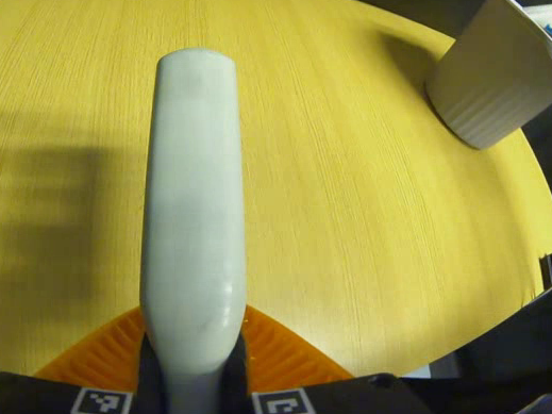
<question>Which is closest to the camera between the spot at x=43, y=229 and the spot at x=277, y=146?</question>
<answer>The spot at x=43, y=229</answer>
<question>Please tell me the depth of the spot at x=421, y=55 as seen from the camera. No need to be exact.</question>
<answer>0.58 m</answer>
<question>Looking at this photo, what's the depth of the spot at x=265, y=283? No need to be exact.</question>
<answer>0.27 m</answer>
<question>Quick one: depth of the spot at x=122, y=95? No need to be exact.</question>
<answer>0.28 m</answer>
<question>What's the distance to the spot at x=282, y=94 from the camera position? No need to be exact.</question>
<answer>0.37 m</answer>
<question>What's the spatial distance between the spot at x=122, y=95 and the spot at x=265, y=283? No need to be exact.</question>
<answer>0.23 m</answer>
